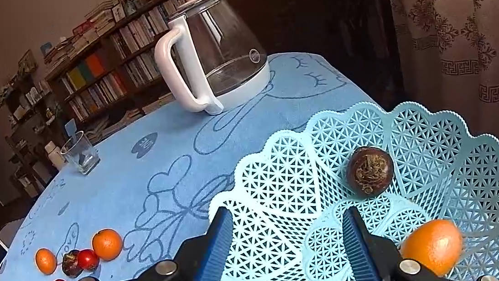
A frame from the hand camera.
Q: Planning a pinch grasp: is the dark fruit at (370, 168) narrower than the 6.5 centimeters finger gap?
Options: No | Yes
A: Yes
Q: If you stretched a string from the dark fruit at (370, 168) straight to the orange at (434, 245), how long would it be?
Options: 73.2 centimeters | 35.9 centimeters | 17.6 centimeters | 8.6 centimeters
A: 8.6 centimeters
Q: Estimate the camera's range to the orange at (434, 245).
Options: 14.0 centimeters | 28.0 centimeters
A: 14.0 centimeters
